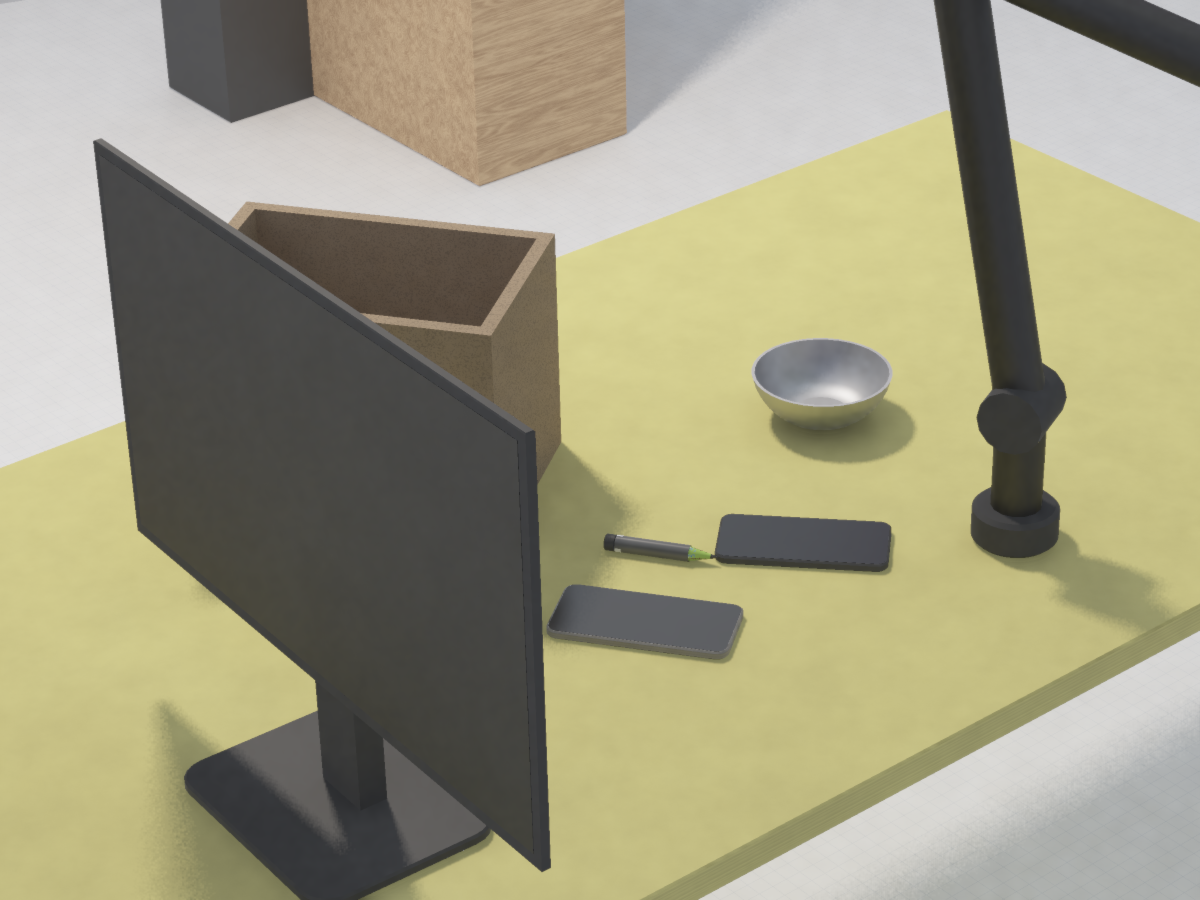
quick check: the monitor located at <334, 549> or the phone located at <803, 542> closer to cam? monitor
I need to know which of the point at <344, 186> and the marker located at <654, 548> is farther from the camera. point at <344, 186>
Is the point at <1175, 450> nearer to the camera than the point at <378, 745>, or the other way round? point at <378, 745>
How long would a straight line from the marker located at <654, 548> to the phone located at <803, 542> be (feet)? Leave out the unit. 0.4
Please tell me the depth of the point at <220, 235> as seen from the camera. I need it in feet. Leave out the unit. 7.3
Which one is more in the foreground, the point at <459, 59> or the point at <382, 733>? point at <382, 733>
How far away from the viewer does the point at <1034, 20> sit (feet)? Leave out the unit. 18.6
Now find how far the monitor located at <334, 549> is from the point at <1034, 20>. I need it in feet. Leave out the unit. 12.1
